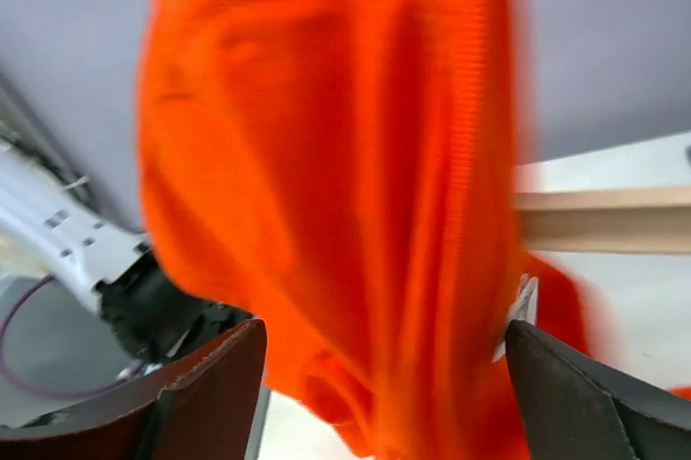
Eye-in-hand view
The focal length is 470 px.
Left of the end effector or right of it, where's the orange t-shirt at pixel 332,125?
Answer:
left
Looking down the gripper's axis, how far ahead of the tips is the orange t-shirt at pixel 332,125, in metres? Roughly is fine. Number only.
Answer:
0.03
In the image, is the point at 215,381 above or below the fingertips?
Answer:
below
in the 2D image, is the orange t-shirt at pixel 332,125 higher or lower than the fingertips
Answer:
higher
